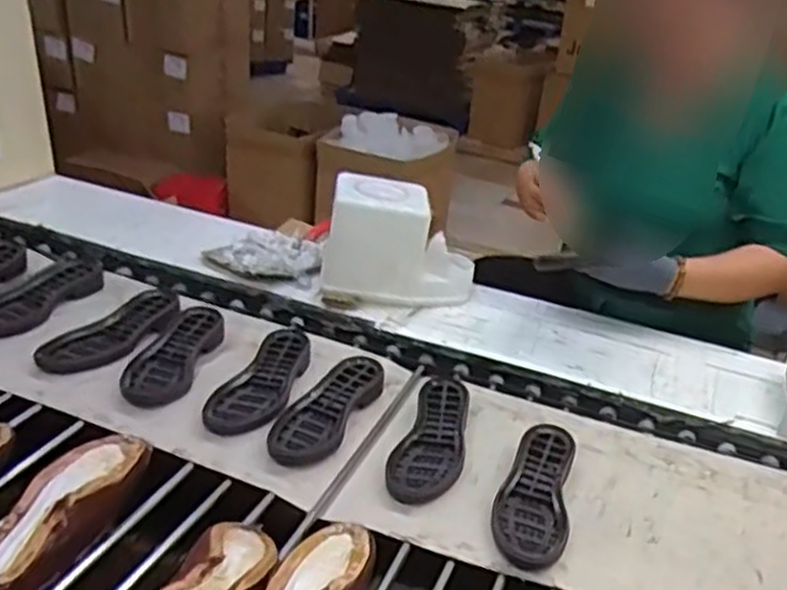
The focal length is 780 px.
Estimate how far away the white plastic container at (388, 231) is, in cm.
133.3
